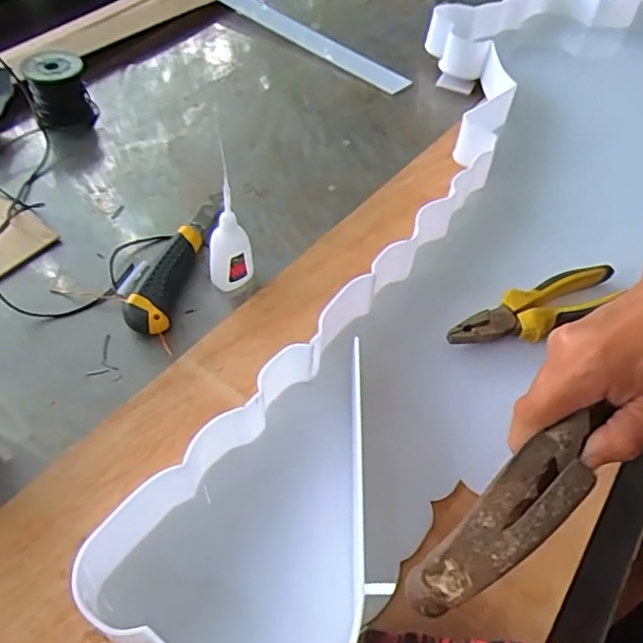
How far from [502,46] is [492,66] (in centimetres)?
18.8

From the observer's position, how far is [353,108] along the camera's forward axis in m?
0.804

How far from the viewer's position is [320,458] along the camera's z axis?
0.445 metres

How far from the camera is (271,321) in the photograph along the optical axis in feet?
1.702

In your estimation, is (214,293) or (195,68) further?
(195,68)

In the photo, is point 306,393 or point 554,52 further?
point 554,52

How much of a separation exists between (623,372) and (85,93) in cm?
70.9

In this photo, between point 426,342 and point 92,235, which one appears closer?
point 426,342

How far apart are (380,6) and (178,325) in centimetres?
78.6

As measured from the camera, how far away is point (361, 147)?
2.394ft

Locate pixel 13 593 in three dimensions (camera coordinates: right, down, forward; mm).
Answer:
(-194, 171, 365)

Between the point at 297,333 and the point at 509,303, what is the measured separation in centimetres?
19.2

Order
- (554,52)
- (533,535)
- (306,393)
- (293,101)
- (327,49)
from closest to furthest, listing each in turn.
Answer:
(533,535), (306,393), (293,101), (327,49), (554,52)

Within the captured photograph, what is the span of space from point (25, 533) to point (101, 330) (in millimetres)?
189

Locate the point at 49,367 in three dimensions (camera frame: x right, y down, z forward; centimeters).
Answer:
(-23.3, 3.9, 49.5)

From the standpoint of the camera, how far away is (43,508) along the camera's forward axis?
399mm

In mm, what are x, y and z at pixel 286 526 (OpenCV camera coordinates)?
(-25, 145, 409)

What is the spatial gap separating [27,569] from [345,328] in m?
0.299

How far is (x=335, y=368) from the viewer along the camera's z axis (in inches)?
19.19

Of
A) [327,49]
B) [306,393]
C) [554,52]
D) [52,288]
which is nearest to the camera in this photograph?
[306,393]

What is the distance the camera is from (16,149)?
67.2 centimetres

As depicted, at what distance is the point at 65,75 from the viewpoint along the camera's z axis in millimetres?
681

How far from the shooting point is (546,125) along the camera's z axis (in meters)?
1.076
